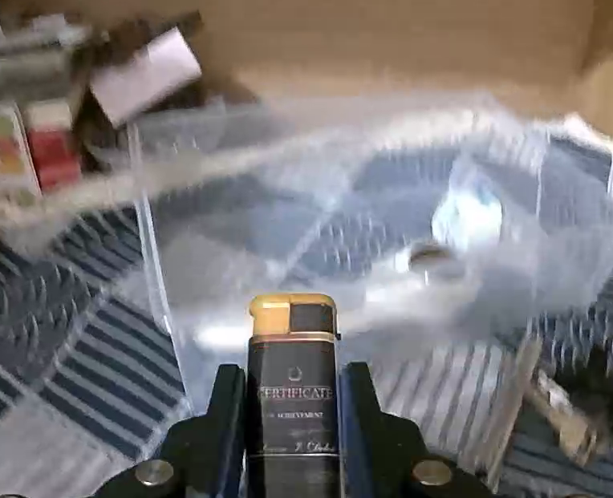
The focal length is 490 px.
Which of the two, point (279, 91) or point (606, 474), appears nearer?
point (606, 474)

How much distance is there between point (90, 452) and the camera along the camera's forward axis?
0.190m

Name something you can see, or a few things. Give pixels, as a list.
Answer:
- clear plastic bin [375,226]

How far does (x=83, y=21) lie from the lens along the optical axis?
1.057 ft

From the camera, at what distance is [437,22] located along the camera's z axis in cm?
41.0

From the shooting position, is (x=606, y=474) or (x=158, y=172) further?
(x=158, y=172)

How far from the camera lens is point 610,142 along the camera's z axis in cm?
44.6

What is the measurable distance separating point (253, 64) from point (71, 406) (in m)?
0.303

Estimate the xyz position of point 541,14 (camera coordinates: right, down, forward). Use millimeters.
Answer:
(244, -242, 427)

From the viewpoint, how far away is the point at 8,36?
0.237 m

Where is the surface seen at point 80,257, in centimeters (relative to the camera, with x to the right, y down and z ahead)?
(-13.4, 0.4, 27.1)

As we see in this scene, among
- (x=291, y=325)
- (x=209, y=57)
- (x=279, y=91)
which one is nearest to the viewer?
(x=291, y=325)

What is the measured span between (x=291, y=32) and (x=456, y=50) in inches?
6.57

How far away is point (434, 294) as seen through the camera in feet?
0.685

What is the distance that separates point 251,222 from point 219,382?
0.217m

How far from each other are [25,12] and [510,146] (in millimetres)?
364

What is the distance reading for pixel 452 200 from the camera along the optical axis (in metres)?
0.293

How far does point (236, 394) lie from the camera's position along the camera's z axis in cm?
10.7
